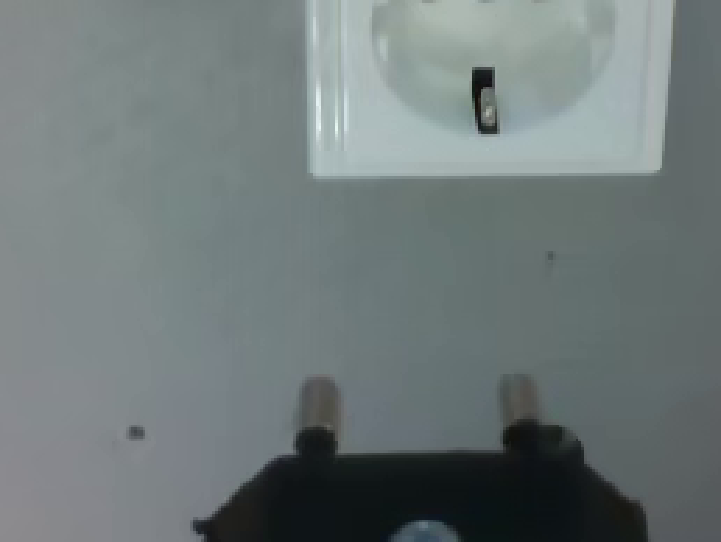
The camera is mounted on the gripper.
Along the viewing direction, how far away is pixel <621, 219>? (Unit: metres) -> Around 0.347m.
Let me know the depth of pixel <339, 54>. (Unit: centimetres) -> Somewhere near 27.6cm.
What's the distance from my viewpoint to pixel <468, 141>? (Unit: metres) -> 0.283m from the camera.
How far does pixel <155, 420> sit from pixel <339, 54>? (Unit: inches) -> I get 5.0in.
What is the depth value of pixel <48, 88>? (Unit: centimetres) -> The depth is 33.3cm.
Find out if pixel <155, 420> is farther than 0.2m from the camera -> Yes.
